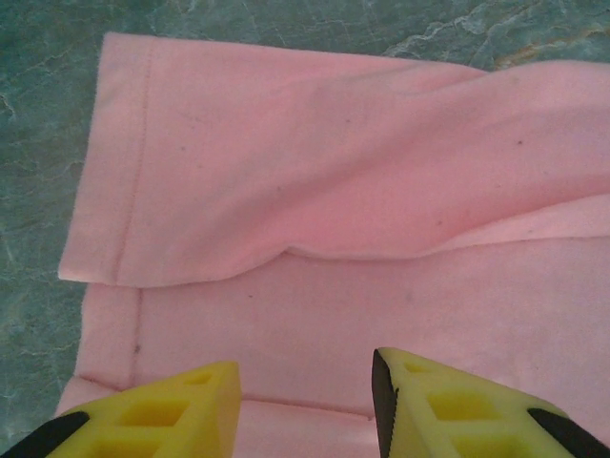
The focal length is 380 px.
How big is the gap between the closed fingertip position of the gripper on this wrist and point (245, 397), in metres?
0.076

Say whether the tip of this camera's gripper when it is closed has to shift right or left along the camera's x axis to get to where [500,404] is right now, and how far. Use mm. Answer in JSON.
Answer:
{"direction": "right", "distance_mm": 33}

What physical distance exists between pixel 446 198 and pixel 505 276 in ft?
0.132

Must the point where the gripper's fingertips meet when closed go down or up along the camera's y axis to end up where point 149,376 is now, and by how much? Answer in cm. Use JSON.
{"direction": "down", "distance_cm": 2.8}

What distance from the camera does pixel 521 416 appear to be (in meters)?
0.060

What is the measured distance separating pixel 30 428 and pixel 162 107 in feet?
0.492

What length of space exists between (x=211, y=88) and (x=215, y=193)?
0.048 m

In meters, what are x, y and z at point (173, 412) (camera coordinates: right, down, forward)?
(-0.024, 0.035, 0.071)

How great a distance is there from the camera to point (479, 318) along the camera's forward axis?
15.5 cm

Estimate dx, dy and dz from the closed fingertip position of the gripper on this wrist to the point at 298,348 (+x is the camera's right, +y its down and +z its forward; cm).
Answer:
(-0.2, 1.5, 6.3)

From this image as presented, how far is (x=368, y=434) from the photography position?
15.3 cm

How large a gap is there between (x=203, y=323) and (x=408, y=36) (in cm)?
15.6

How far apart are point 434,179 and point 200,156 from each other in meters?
0.103

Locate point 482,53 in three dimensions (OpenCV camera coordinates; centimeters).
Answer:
(8.2, -7.9, 16.6)

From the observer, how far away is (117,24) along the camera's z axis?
17.4cm

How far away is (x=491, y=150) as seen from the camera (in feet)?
0.529

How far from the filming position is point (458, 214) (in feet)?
0.523

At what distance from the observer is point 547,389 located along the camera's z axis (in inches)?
5.92

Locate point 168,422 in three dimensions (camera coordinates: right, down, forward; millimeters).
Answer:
(-26, 37, 72)

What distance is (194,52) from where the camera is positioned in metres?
0.171

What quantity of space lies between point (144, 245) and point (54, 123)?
0.072 m

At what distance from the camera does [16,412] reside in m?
0.159
